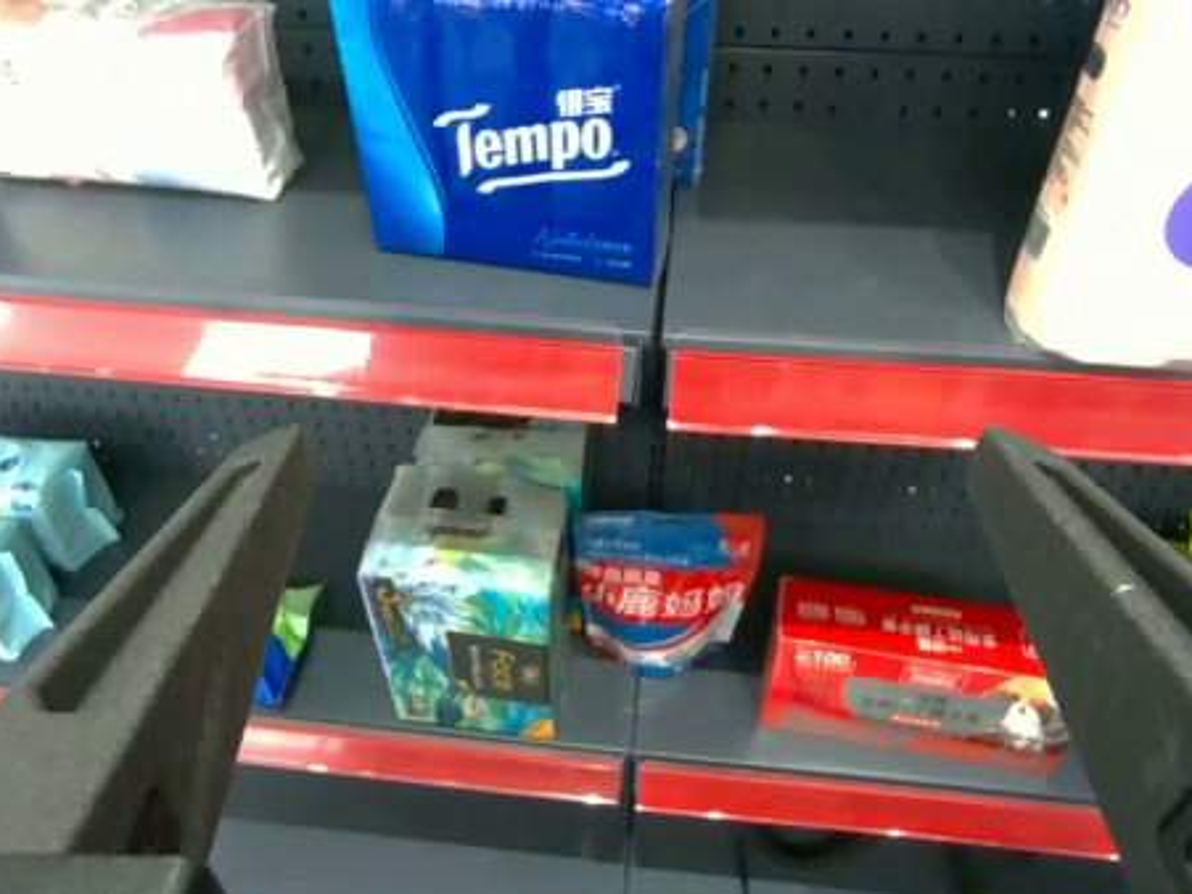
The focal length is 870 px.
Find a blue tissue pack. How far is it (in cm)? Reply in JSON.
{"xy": [508, 91], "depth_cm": 40.8}
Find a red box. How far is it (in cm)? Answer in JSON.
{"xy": [907, 673], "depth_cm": 64.7}
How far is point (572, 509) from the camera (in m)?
0.660
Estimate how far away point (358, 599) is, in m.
0.792
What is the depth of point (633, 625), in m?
0.716
